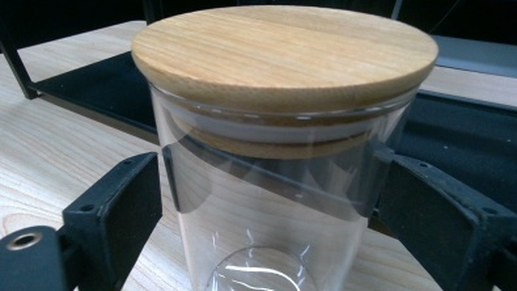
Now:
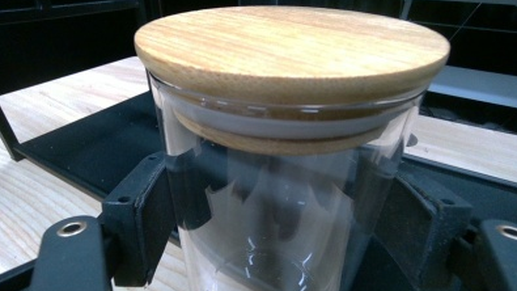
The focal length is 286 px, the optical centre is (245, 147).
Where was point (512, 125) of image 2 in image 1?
hidden
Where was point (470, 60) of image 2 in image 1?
[470, 30]
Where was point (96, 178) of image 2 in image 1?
[105, 106]
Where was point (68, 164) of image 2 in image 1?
[79, 97]
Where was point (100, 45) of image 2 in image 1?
[98, 20]
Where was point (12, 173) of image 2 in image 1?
[27, 108]
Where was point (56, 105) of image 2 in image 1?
[62, 58]
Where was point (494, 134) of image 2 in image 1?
[479, 74]
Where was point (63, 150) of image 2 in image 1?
[73, 87]
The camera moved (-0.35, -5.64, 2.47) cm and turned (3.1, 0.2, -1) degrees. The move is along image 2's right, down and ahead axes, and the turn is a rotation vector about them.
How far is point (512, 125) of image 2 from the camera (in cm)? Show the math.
Match in image 1: hidden, so can't triangulate
Depth: about 166.7 cm
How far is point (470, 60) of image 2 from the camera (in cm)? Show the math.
Match in image 1: (470, 30)
Lens distortion: small
With the camera's turn undone = (470, 30) rotated by (-3.1, -0.2, 1) degrees = (466, 52)
Disparity in y = 52 - 60 = -8 px, too small to triangulate
Depth: about 160.3 cm
